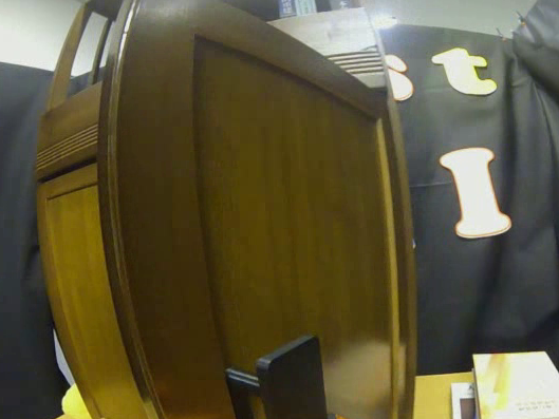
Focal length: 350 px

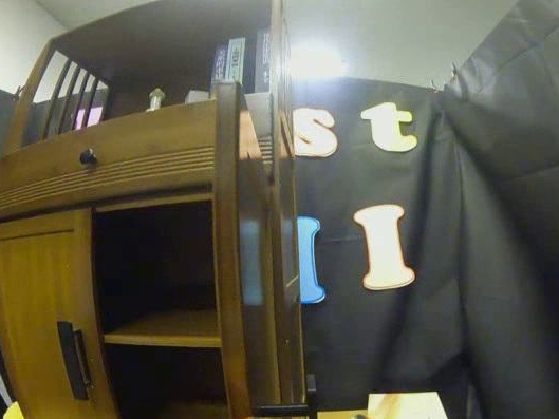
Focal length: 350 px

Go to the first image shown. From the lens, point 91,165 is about 44.5 centimetres away.
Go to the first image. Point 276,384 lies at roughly 9.7 centimetres from the camera.
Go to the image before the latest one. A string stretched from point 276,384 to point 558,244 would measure 107.1 centimetres.
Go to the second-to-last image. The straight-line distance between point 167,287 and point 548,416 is 56.1 centimetres.
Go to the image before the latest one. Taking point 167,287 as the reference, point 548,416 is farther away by 17.4 centimetres.
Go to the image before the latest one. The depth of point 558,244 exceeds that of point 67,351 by 30.6 centimetres.
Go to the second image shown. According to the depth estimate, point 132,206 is 46.6 centimetres from the camera.
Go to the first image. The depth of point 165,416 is 10.2 centimetres.
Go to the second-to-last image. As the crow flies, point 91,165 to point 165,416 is 44.7 centimetres.
